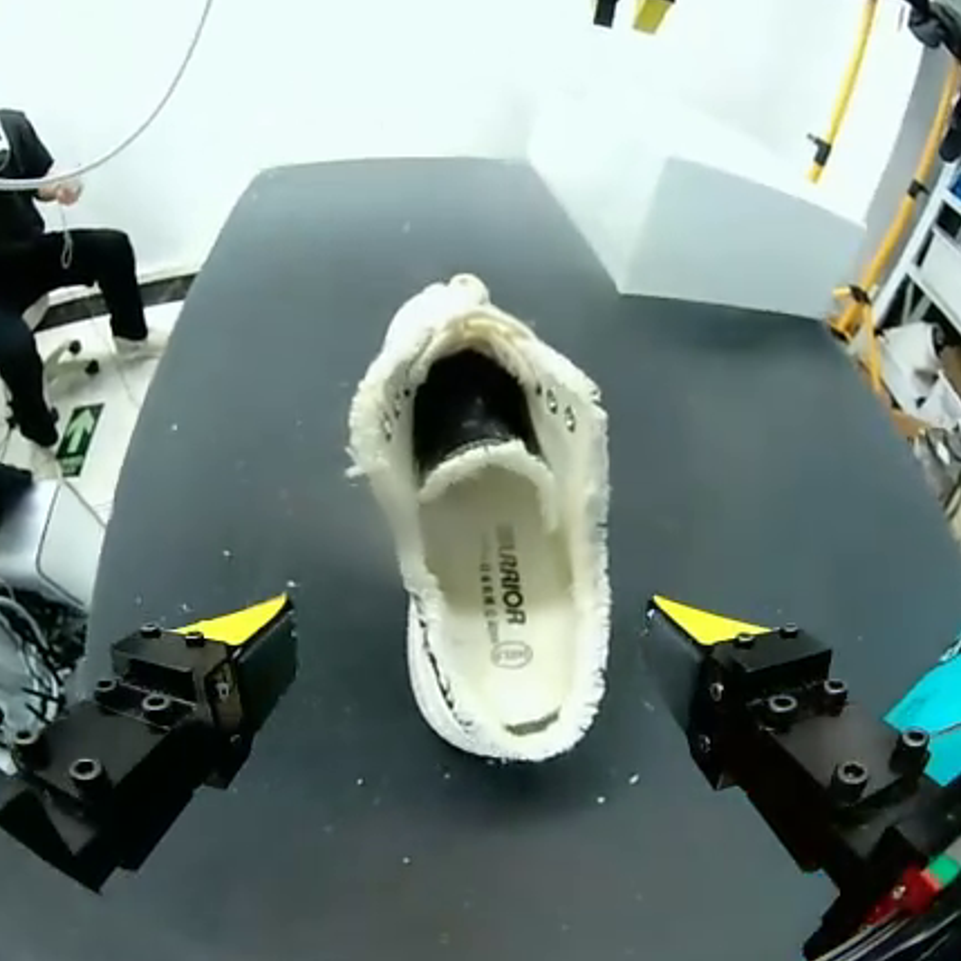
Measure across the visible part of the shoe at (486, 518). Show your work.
True size ≈ 7.7 cm
Endpoints: (388, 518), (603, 518)
Size in pixels = 603 - 388 = 215 px
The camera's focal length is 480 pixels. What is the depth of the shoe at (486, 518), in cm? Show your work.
Distance = focal length · true size / size in pixels = 480 · 7.7 / 215 = 17.2 cm
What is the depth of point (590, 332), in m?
0.360
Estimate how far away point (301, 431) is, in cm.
27.1
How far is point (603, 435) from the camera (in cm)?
16.4
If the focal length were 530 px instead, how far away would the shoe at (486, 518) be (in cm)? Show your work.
Distance = focal length · true size / size in pixels = 530 · 7.7 / 215 = 19.0 cm
